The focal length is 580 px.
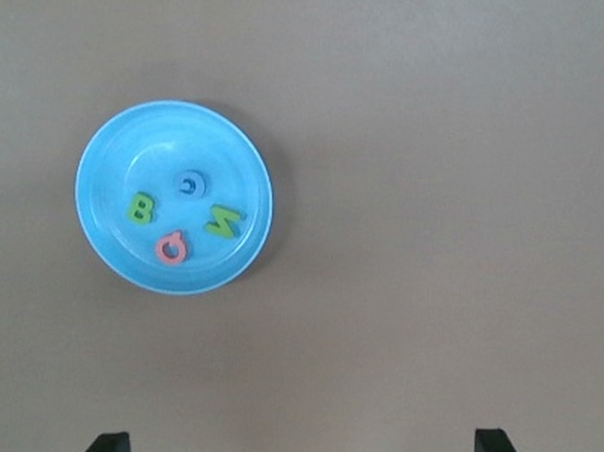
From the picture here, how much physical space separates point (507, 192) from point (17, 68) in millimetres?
510

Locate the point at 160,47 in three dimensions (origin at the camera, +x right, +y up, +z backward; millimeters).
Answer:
(-138, 175, -580)

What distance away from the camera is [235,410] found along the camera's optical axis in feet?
2.219

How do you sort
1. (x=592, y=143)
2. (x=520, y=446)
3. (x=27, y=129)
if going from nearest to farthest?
(x=592, y=143) < (x=27, y=129) < (x=520, y=446)

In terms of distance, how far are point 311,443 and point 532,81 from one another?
46.9 cm

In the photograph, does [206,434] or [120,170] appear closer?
[120,170]

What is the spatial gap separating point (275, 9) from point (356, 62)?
9.2 centimetres

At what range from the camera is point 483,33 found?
55.2 cm

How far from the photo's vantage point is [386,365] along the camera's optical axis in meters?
0.648

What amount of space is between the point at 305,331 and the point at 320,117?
9.17 inches

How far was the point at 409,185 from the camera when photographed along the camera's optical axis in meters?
0.595

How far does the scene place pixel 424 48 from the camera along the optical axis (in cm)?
56.0

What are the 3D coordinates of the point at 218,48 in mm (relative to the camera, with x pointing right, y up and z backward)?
(-81, 173, -576)

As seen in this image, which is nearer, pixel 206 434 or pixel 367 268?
pixel 367 268

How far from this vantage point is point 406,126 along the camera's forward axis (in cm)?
58.0

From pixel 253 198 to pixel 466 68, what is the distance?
9.85 inches

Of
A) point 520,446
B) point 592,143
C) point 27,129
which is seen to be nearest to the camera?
point 592,143

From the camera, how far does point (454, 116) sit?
0.574 meters

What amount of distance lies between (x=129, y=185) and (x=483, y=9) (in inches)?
15.48

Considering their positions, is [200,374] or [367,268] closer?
[367,268]

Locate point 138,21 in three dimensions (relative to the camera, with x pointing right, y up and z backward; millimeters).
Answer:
(-157, 199, -575)

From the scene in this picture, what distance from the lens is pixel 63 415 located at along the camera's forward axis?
695mm

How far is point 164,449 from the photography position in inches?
27.44
